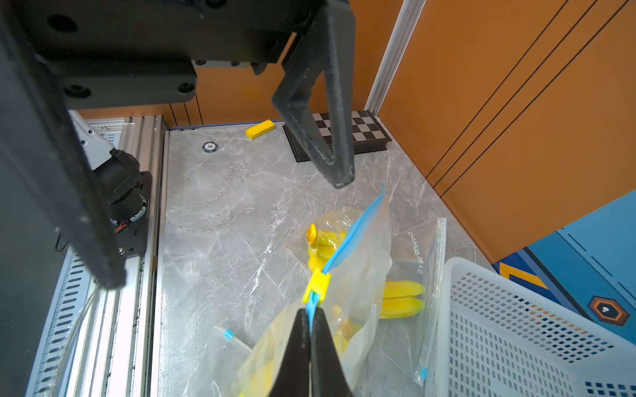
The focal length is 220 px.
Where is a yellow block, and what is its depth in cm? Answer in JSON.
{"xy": [252, 133], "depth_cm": 65.5}
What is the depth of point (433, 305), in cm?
37.4
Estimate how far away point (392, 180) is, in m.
0.657
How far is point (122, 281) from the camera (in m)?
0.062
